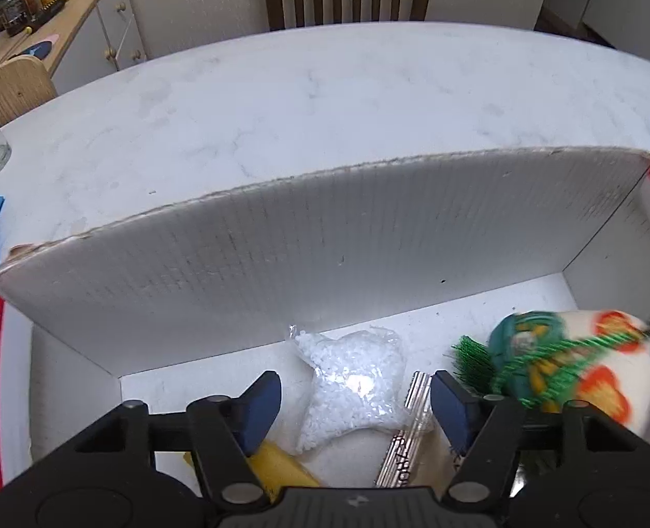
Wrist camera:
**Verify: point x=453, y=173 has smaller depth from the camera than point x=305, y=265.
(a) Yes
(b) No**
a

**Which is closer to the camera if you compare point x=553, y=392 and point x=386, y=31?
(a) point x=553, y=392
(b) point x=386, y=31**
a

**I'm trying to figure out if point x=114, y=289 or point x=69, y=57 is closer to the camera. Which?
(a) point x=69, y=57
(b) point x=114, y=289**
b

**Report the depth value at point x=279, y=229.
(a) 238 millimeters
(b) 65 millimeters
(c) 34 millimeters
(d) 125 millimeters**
d

